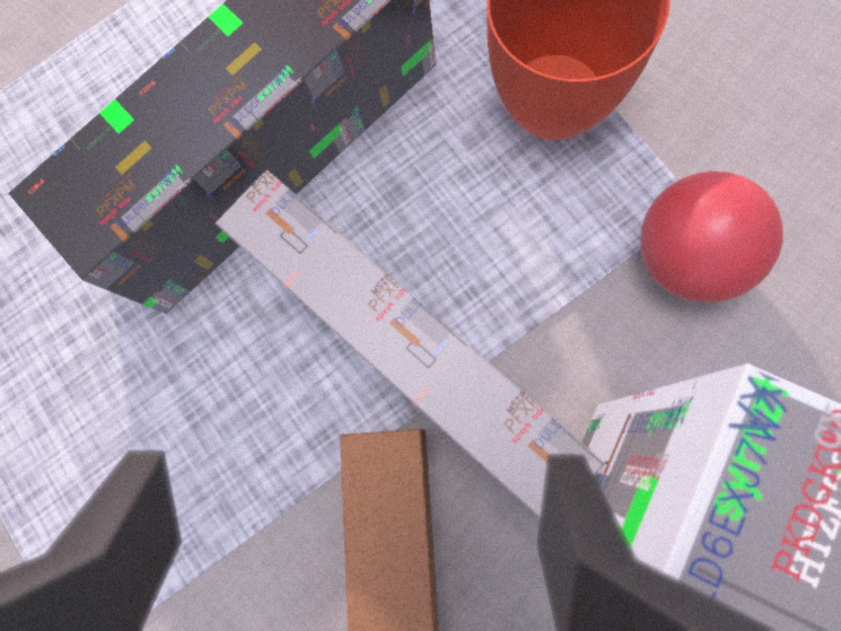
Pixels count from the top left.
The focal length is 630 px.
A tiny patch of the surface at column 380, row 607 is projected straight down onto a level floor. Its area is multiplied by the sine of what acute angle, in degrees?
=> 90 deg
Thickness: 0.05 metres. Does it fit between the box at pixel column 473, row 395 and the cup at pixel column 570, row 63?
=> yes
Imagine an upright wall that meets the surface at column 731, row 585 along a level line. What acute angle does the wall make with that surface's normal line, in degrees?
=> 0 deg
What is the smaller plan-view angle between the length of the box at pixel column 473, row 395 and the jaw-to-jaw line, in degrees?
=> 41 deg
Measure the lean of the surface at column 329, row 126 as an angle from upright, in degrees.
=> 0 deg
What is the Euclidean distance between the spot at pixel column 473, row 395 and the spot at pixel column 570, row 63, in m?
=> 0.23 metres
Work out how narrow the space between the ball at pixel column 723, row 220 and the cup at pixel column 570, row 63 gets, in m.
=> 0.05 metres
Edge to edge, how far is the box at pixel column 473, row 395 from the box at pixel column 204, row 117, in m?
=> 0.03 metres
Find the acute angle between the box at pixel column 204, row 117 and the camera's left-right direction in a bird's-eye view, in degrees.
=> 44 deg
